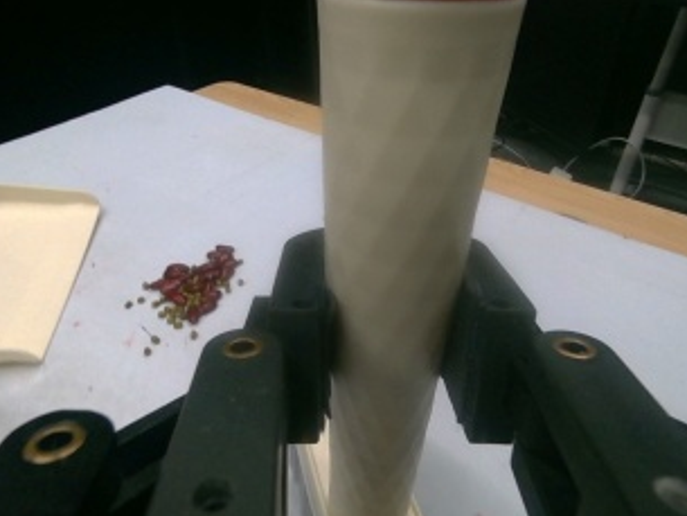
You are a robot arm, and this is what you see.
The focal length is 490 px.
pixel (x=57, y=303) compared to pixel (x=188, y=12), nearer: Pixel (x=57, y=303).
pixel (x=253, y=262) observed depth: 36.9 centimetres.
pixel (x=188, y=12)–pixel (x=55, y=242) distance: 123.1 centimetres.
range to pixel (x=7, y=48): 105.8 centimetres.
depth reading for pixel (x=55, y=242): 38.2 centimetres.
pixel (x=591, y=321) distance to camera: 31.3 centimetres.
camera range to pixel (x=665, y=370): 28.1 centimetres.
